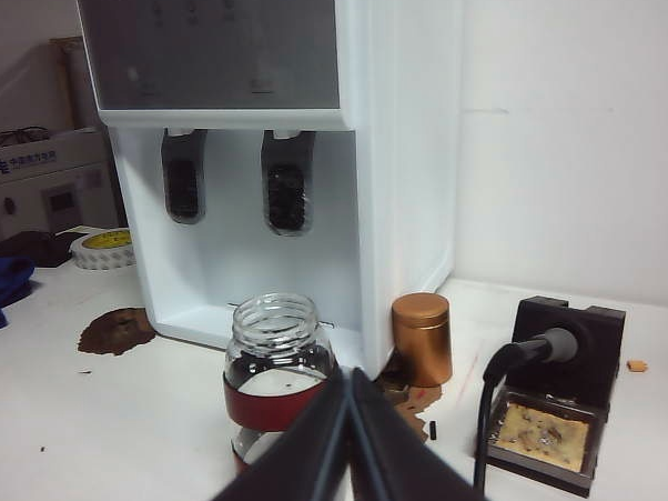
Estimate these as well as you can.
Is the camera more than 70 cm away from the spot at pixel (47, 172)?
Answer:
yep
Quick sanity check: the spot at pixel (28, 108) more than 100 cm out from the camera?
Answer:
yep
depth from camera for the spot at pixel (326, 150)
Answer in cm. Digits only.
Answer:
39
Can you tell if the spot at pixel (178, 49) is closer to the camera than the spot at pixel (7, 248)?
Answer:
yep
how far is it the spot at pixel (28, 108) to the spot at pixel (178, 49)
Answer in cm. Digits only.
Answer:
200
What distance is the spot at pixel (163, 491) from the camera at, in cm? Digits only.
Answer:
33
